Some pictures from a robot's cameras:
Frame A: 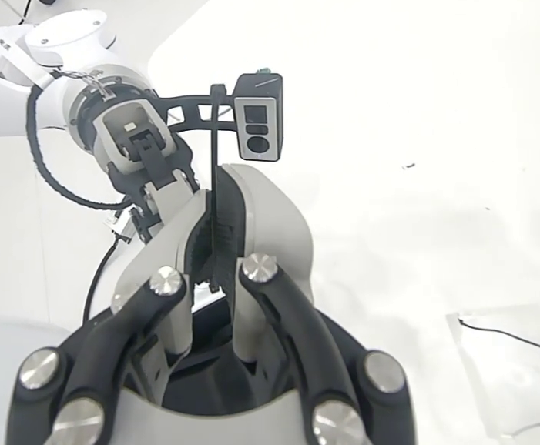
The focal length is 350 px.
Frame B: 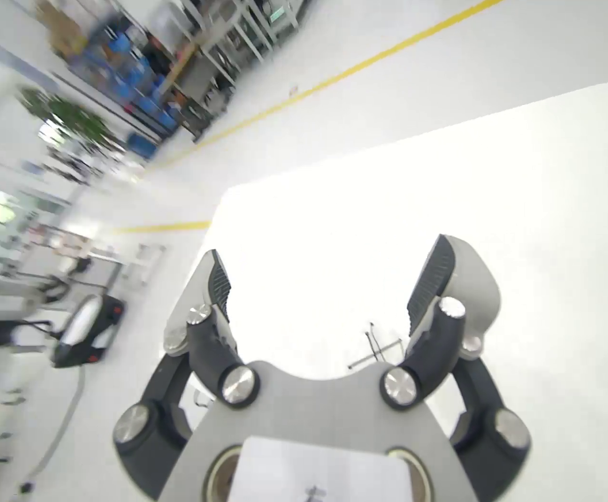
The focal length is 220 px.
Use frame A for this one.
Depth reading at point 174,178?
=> ~18.6 centimetres.
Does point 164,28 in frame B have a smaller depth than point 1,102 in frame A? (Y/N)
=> N.
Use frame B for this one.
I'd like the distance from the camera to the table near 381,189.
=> ~42.4 centimetres.
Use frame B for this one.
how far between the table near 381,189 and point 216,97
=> ~424.9 centimetres.
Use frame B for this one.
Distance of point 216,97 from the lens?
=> ~350.2 centimetres.
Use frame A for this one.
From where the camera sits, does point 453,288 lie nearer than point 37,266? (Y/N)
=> Y.
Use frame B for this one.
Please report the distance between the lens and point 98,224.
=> ~448.3 centimetres.
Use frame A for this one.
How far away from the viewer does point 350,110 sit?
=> ~42.9 centimetres.
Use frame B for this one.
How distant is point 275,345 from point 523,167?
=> ~52.4 centimetres.
